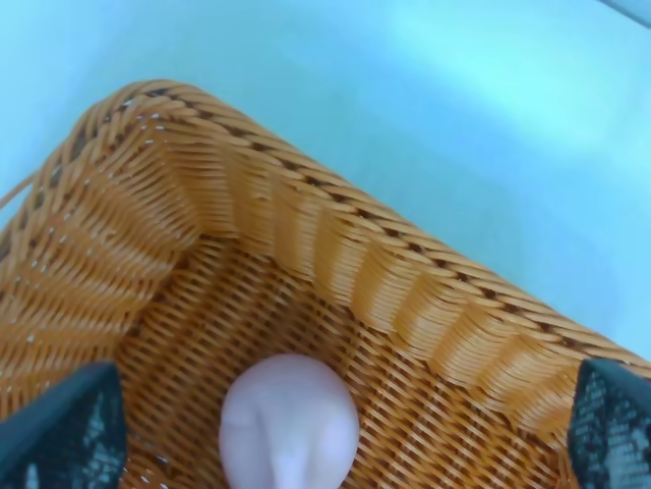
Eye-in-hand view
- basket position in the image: (408, 295)
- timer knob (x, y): not in the image
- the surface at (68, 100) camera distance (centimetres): 33.1
